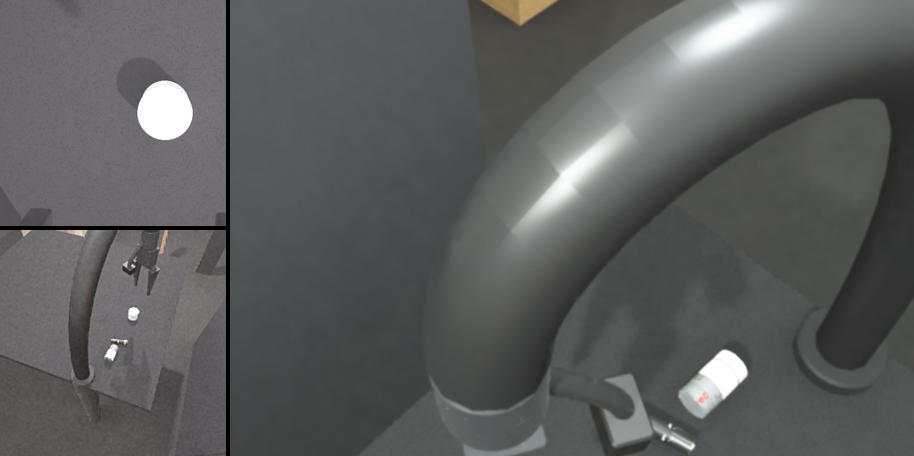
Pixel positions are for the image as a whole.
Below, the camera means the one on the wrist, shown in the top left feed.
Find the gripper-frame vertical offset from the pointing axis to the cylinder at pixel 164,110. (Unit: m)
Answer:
up by 0.017
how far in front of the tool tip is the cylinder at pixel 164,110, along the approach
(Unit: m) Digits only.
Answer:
0.123
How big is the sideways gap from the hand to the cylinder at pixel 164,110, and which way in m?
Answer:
right by 0.015
